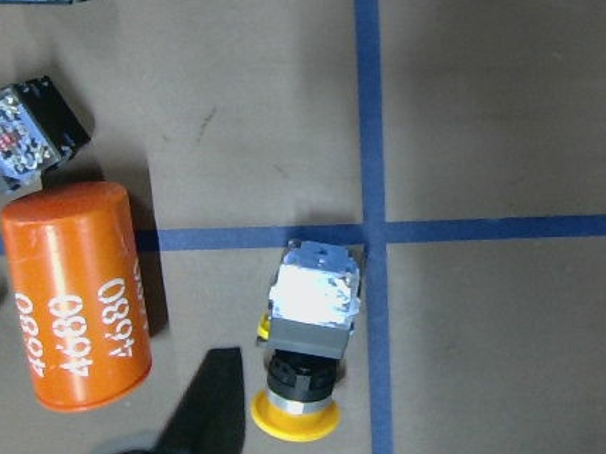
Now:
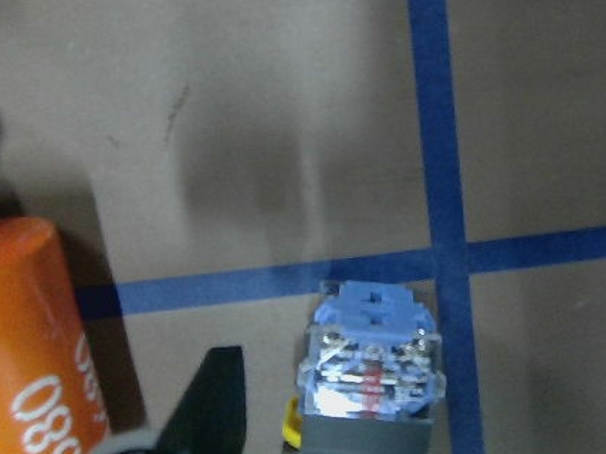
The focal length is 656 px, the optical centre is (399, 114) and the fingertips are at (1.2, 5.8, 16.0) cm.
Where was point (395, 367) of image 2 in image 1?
[330, 292]
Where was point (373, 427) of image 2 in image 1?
[313, 329]
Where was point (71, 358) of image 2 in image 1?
[131, 270]
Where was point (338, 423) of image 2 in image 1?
[291, 324]
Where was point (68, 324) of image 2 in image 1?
[131, 250]
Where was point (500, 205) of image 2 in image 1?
[408, 199]
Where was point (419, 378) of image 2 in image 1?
[344, 300]
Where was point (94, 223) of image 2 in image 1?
[148, 189]
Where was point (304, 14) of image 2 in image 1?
[291, 69]
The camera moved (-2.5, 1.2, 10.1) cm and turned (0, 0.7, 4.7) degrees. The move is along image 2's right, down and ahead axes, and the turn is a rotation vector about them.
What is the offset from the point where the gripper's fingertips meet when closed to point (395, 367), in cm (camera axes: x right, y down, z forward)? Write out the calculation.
Match in image 1: (330, 292)
Lens distortion: small
Corrected for the turn = (330, 292) rotated by (0, -0.7, -4.7) degrees = (337, 298)
Shift in y = 298 - 367 = -69 px
Pixels from centre = 298 - 114 = 184 px
Depth = (focal length * move down - pixels from centre * move ahead) / shift = (656 * 1.2 - 184 * 10.1) / (-69) = (787.2 - 1858.4) / (-69) = -1071.2 / (-69) = 15.5 cm
Right of the camera = (x - centre x) * depth / focal length = (395 - 399) * 15.5 / 656 = -0.1 cm
Down from the camera = (y - centre y) * depth / focal length = (367 - 114) * 15.5 / 656 = 6.0 cm
Offset = (right, down, depth) - fingertips = (-0.1, 6.0, 15.5) - (1.2, 5.8, 16.0) = (-1.3, 0.2, -0.5) cm
Would closing now pinch that exact spot? yes
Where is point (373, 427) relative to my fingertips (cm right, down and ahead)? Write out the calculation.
Match in image 1: (313, 329)
Lens distortion: small
Corrected for the turn = (313, 329) rotated by (0, -0.7, -4.7) degrees = (323, 336)
Shift in y = 336 - 427 = -91 px
Pixels from centre = 336 - 114 = 222 px
Depth = (focal length * move down - pixels from centre * move ahead) / shift = (656 * 1.2 - 222 * 10.1) / (-91) = (787.2 - 2242.2) / (-91) = -1455 / (-91) = 16.0 cm
Right of the camera = (x - centre x) * depth / focal length = (373 - 399) * 16.0 / 656 = -0.6 cm
Down from the camera = (y - centre y) * depth / focal length = (427 - 114) * 16.0 / 656 = 7.6 cm
Offset = (right, down, depth) - fingertips = (-0.6, 7.6, 16.0) - (1.2, 5.8, 16.0) = (-1.8, 1.8, 0.0) cm
Would closing now pinch that exact spot? maybe
